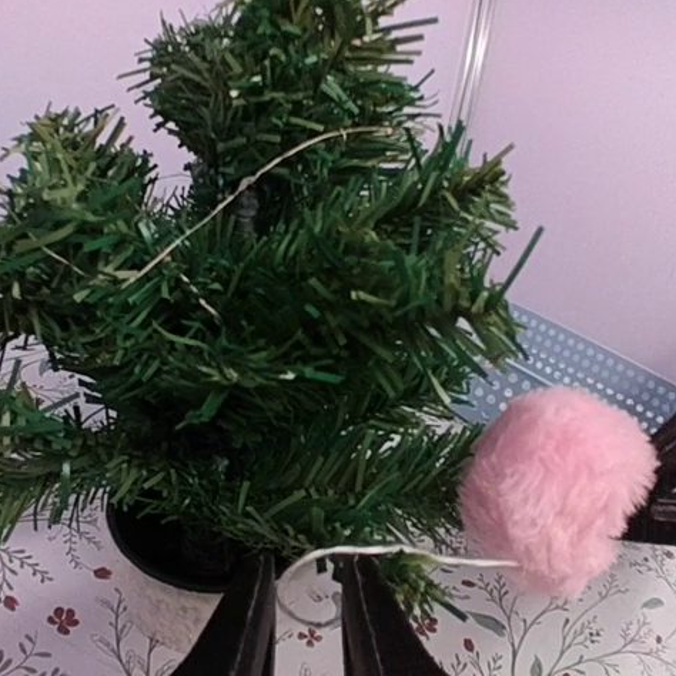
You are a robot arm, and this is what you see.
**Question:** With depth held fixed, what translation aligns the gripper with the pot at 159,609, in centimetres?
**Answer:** left by 6.5, down by 10.1

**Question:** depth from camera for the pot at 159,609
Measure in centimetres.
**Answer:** 18.0

